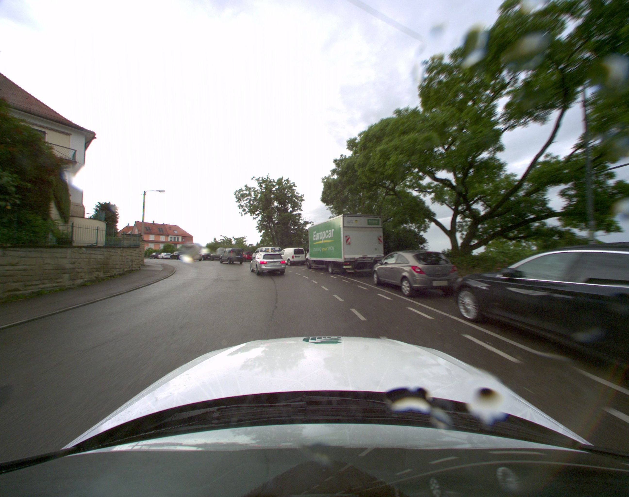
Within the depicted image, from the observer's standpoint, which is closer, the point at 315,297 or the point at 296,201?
the point at 315,297

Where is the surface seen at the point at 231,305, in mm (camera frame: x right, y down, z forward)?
(-2578, 1691, 6955)

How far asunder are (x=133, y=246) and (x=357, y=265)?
1586 cm

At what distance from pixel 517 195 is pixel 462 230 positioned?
6849 millimetres

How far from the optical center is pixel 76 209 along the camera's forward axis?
2196 centimetres

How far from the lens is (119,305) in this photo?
748 centimetres

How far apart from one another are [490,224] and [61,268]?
69.8 feet

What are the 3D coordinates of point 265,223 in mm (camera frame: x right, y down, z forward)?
(-8067, -3561, 35639)

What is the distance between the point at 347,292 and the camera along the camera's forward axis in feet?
27.6

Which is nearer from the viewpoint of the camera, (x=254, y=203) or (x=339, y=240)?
(x=339, y=240)

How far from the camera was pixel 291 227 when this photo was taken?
3323 cm

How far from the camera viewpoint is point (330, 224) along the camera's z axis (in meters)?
14.4

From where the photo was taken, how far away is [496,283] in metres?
4.14

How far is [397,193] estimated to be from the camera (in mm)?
16778

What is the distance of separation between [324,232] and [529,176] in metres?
11.0

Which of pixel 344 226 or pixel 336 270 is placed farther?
pixel 336 270

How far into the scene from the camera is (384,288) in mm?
9121

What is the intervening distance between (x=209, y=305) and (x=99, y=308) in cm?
330

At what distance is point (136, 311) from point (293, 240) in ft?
90.6

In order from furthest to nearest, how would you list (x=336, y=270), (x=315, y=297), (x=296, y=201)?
1. (x=296, y=201)
2. (x=336, y=270)
3. (x=315, y=297)

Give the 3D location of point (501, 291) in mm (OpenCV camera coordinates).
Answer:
(3181, 756, 4097)

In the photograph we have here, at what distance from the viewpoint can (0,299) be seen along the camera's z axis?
741cm

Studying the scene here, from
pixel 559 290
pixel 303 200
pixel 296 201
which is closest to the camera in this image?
pixel 559 290
